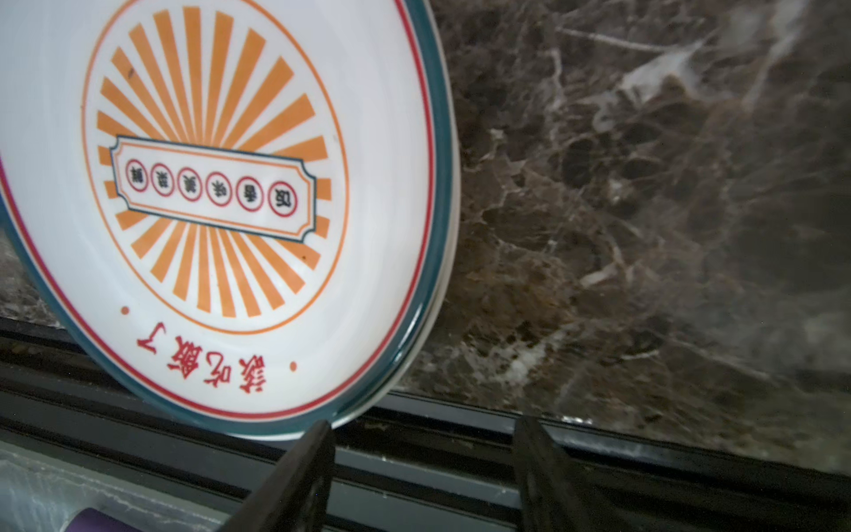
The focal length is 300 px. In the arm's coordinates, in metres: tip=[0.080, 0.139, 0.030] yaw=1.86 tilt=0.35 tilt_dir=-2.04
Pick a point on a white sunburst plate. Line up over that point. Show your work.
White sunburst plate: pixel (228, 145)
Spot straight below the gripper: (439, 382)
Offset right in the image ~ -0.072 m
Offset up in the image ~ 0.084 m
Image right, in the arm's axes = (cos(yaw), sin(yaw)) = (cos(1.86), sin(1.86)) = (-0.285, 0.958)
Image up, in the arm's axes = (-sin(yaw), cos(yaw)) = (-0.958, -0.285)
Move = offset right * image right + offset up * image up = -0.072 * (-0.285, 0.958) + 0.084 * (-0.958, -0.285) = (-0.060, -0.093) m
Target = tip + move = (0.080, 0.139) + (-0.060, -0.093) = (0.020, 0.046) m
Length of the move = sqrt((-0.060)**2 + (-0.093)**2) = 0.111 m
Lined up to begin with (within 0.02 m)? 0.111 >= 0.02, so no
